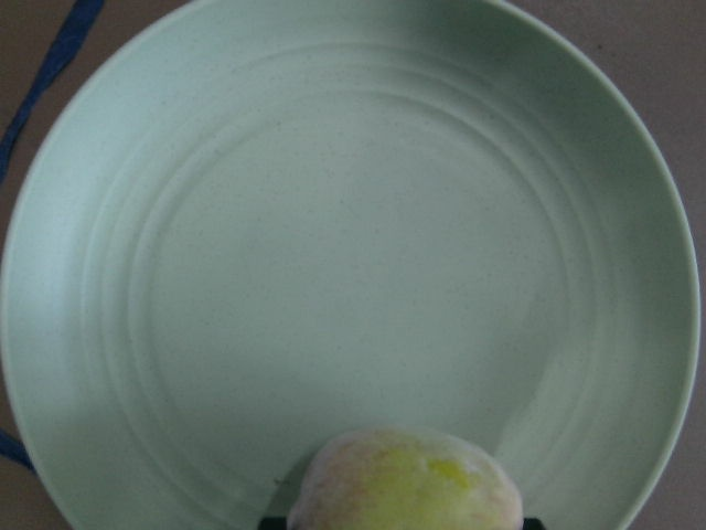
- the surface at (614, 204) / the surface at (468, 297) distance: 6 cm
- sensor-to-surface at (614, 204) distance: 18 cm
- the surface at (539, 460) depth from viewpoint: 18 cm
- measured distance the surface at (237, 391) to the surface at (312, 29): 13 cm
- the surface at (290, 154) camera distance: 19 cm
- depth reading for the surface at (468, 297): 19 cm
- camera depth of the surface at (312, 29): 18 cm
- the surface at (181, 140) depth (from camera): 18 cm
